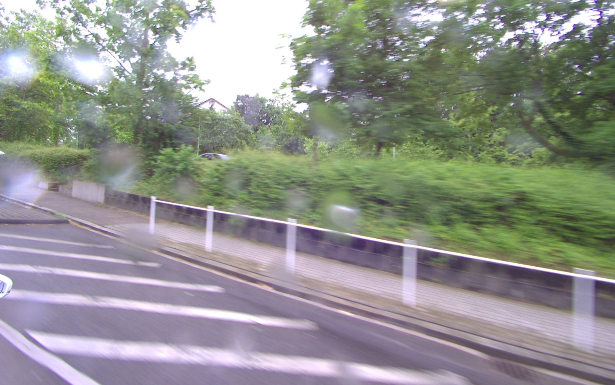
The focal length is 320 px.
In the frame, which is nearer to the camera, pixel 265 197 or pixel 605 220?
pixel 605 220

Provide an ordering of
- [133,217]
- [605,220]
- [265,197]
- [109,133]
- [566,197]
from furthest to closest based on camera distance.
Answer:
[109,133], [133,217], [265,197], [566,197], [605,220]

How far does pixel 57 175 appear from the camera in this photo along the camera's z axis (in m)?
16.7

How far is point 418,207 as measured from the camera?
6984mm

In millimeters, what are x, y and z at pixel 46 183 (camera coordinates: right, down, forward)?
(-13347, -849, 16093)

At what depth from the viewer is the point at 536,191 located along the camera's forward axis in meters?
6.74

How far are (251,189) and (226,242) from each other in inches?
68.6

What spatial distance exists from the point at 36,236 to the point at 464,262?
876 cm

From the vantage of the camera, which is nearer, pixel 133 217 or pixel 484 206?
pixel 484 206

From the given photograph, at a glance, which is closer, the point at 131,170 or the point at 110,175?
the point at 131,170

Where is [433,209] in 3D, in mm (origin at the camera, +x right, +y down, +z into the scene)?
(2716, 182, 6878)

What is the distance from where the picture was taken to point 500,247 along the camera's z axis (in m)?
6.27

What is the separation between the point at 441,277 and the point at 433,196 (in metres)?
1.68

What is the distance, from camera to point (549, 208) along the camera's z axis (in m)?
6.37

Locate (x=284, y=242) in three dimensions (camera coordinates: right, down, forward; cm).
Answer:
(-60, 98, 789)

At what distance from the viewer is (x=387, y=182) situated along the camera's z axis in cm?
748

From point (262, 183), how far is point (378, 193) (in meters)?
3.26

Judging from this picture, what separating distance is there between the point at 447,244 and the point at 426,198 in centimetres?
104

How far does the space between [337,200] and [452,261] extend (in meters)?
3.11

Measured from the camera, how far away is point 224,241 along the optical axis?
8037 mm

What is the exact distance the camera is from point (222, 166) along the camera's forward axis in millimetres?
9972

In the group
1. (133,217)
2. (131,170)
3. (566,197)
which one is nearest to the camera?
(566,197)

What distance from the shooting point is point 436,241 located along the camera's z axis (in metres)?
6.65
